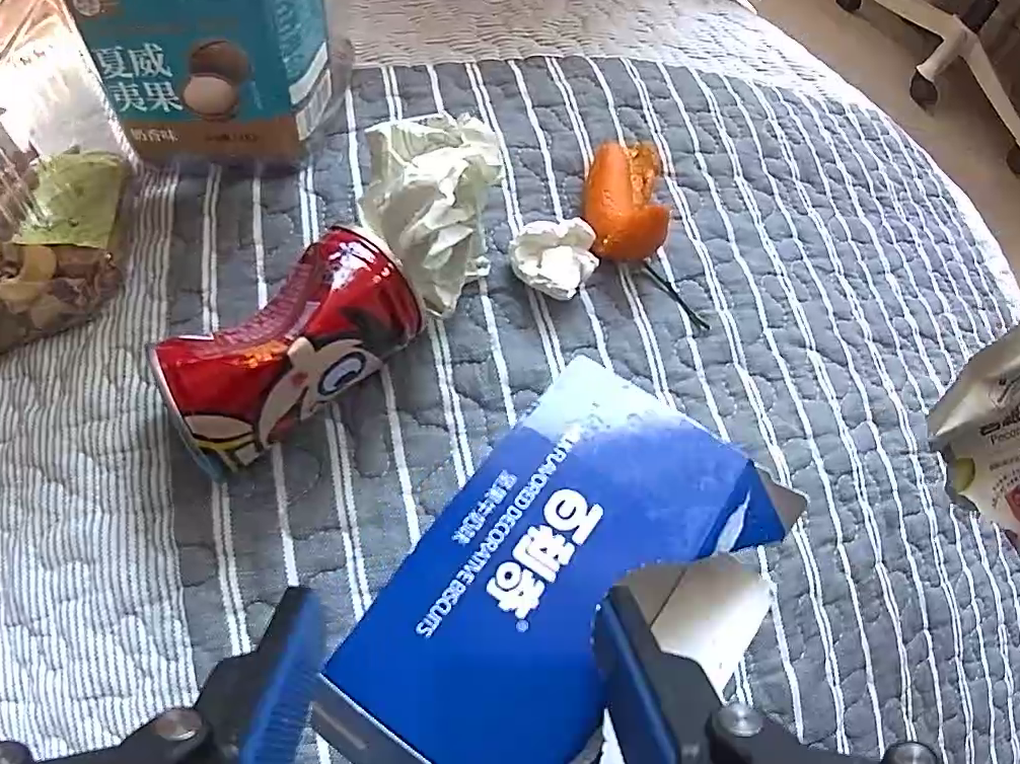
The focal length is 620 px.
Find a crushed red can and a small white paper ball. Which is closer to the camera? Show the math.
Crushed red can: pixel (279, 358), depth: about 16.8 cm
Small white paper ball: pixel (555, 256), depth: about 23.4 cm
Depths: 16.8 < 23.4
Closer: crushed red can
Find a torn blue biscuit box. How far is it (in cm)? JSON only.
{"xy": [544, 581], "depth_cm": 11.3}
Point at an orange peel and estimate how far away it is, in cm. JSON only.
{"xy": [626, 201], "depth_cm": 24.3}
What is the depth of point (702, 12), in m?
0.330
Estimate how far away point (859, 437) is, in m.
0.241
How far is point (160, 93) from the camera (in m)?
0.195
